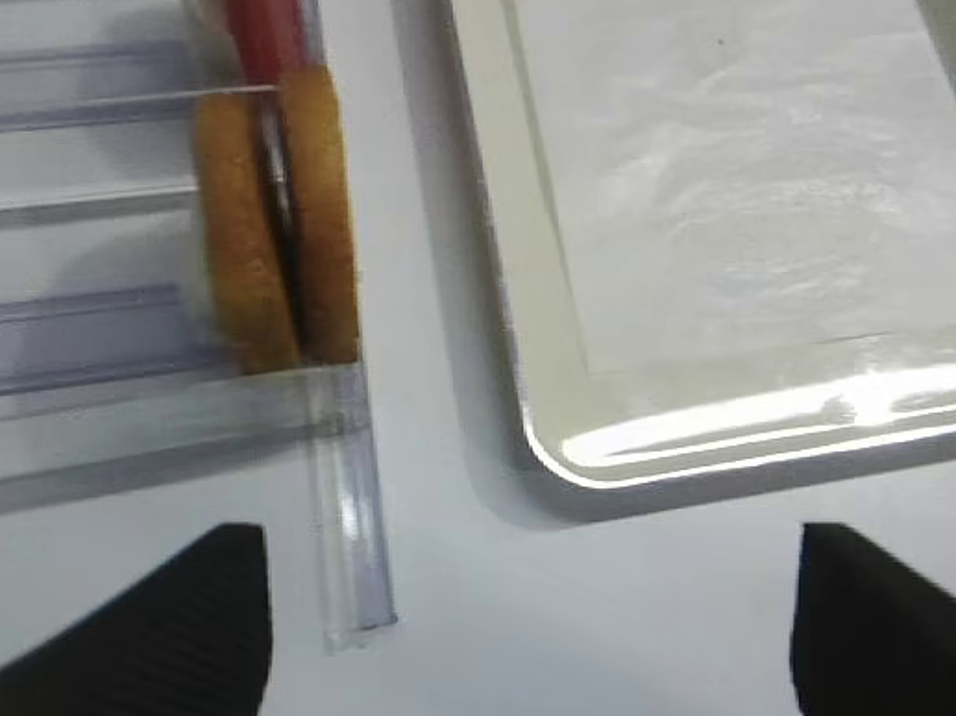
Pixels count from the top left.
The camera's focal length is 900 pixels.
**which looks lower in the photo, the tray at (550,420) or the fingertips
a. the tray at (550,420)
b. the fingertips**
b

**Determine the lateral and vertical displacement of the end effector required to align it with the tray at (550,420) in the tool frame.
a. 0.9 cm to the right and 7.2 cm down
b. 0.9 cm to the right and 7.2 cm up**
a

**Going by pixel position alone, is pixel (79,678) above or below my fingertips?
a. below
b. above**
a

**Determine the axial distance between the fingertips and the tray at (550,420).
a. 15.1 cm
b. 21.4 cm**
b

